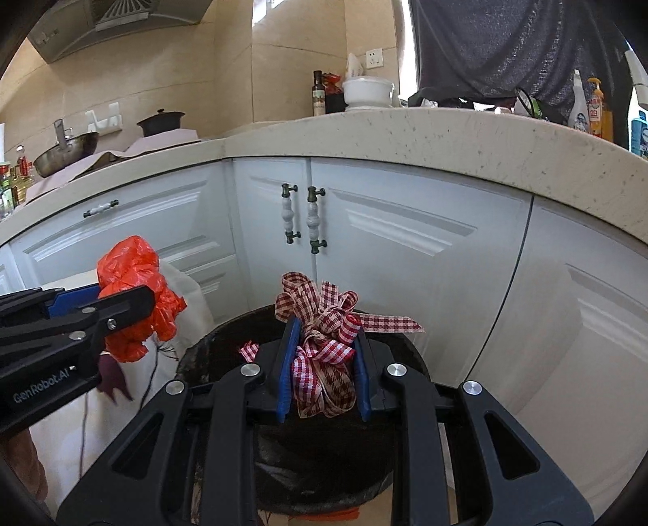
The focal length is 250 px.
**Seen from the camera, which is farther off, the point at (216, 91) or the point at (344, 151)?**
the point at (216, 91)

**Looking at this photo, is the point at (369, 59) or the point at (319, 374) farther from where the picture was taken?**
the point at (369, 59)

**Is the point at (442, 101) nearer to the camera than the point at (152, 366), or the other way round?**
the point at (152, 366)

